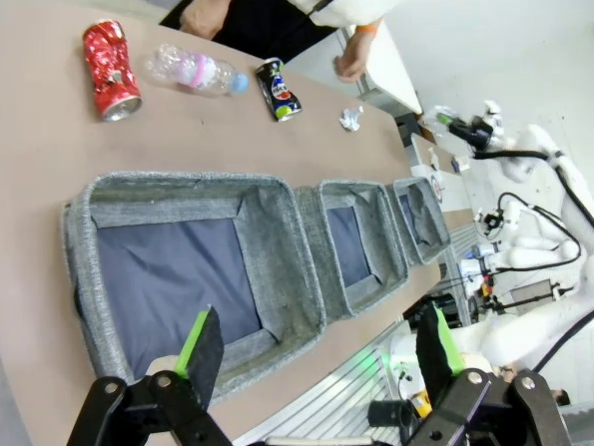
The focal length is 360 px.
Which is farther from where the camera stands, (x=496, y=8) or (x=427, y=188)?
(x=496, y=8)

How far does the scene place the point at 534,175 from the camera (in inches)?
122.64

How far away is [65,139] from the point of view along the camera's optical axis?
33.6 cm

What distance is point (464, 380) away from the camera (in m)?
0.089

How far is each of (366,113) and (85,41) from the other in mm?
832

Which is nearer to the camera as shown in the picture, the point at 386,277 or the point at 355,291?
the point at 355,291

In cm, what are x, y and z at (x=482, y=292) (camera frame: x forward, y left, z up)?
(226.4, -129.1, -48.8)

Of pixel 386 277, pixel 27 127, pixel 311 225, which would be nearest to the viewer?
pixel 27 127

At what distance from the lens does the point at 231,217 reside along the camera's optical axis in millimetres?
496

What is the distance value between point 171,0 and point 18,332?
2.033 meters

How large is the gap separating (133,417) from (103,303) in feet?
0.635

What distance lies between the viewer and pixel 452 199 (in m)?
2.371

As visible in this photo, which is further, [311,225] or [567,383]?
[567,383]

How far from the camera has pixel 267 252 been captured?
509 mm

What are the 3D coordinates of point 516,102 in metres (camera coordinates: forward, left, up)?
(3.152, -2.292, 1.261)

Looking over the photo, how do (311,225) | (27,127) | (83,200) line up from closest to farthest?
(83,200), (27,127), (311,225)

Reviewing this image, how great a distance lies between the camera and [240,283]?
0.477 meters

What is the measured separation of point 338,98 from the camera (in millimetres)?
903

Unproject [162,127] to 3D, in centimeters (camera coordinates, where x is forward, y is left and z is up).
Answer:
(44.9, 18.0, 12.8)

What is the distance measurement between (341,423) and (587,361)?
3.642 m

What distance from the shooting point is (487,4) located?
91.98 inches

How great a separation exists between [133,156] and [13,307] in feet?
0.748

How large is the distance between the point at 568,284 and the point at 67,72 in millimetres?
2851
